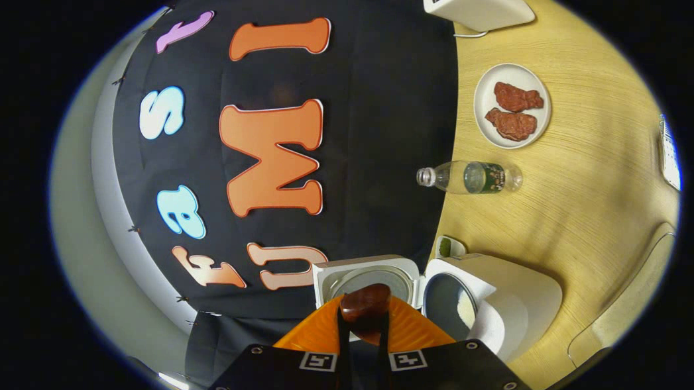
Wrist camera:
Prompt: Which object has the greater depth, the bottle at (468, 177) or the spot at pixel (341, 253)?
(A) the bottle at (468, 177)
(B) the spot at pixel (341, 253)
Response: (B) the spot at pixel (341, 253)

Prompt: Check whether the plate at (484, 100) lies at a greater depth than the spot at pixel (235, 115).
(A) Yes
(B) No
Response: (B) No

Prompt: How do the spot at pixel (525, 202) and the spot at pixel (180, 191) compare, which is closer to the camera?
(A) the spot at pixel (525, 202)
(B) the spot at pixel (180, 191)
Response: (A) the spot at pixel (525, 202)

